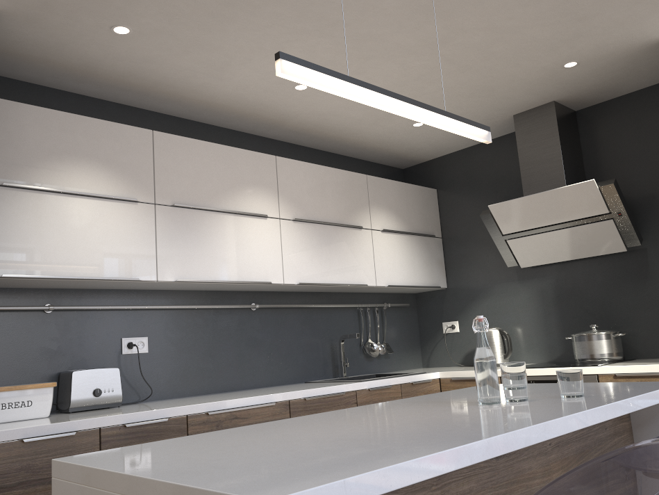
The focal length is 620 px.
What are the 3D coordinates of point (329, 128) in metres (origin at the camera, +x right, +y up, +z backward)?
(0.00, 0.79, -4.12)

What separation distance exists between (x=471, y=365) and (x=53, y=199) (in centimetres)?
313

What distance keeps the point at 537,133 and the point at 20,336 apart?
10.6 feet

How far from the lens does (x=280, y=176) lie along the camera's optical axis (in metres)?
3.78

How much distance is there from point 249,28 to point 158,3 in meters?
0.42

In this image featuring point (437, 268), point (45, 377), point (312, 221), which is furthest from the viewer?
point (437, 268)

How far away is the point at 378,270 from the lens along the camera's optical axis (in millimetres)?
4268

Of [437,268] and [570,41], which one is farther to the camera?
[437,268]

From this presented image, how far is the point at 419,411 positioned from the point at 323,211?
2.32m

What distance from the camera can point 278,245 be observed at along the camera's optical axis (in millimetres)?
3675

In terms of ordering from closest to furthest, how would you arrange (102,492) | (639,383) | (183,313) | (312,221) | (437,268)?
(102,492), (639,383), (183,313), (312,221), (437,268)

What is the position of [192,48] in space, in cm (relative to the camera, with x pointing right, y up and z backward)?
(-65, 94, -291)

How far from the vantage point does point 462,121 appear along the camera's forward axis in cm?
214

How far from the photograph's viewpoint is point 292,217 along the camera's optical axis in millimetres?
3794

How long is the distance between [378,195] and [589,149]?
1435 millimetres

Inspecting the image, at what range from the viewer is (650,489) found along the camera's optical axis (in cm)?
147

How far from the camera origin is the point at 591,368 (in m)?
3.36

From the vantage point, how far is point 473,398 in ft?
6.82

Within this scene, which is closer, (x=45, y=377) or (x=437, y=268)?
(x=45, y=377)

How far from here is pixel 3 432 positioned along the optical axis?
2.25 m

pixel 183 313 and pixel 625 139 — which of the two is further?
pixel 625 139

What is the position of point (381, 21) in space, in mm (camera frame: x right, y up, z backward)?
(237, 1027, -2809)

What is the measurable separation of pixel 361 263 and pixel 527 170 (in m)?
1.24
